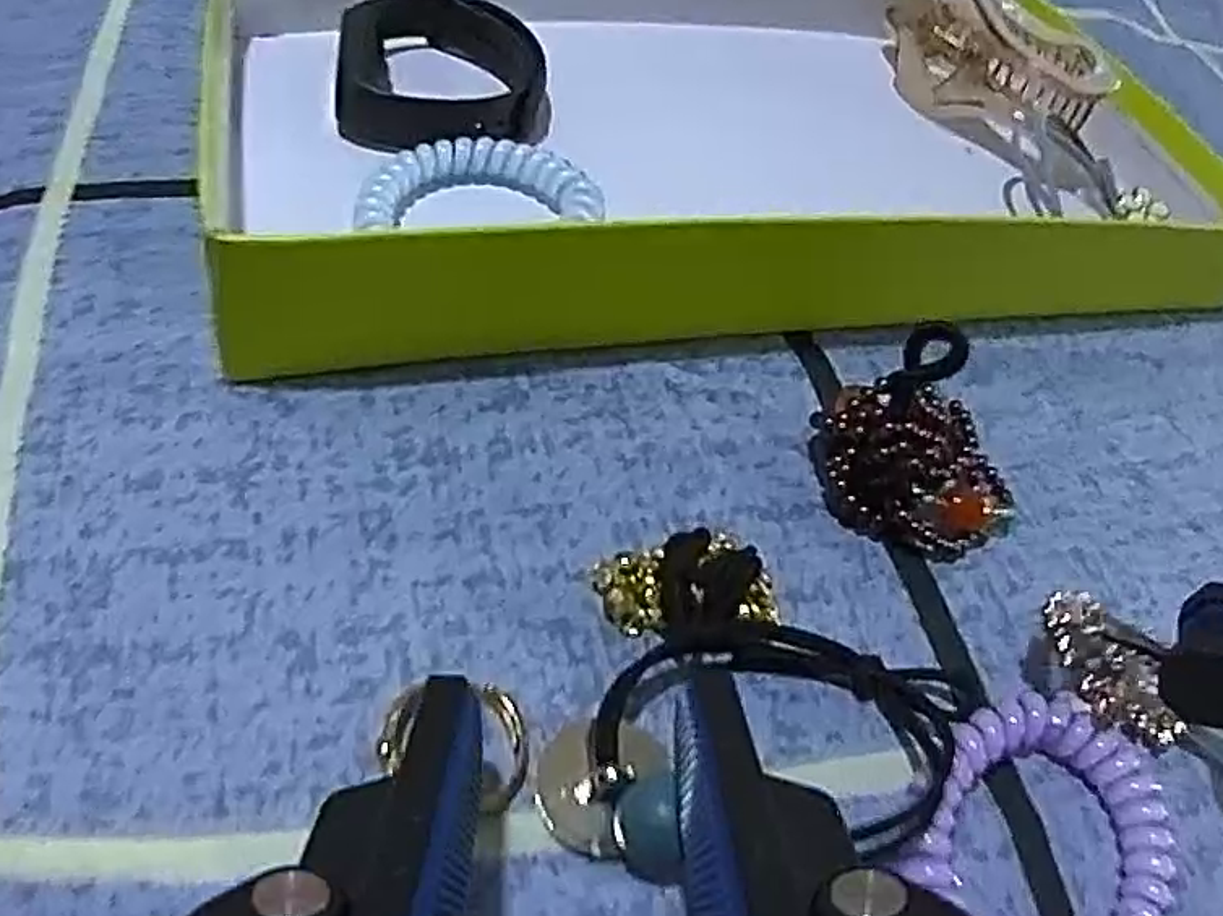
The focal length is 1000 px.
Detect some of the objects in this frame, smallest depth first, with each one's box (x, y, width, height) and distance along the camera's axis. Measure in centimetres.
gold beaded hair tie: [589, 527, 191, 110]; 15.8 cm
brown beaded hair tie: [811, 323, 201, 236]; 17.0 cm
light blue spiral hair tie: [352, 138, 253, 92]; 22.2 cm

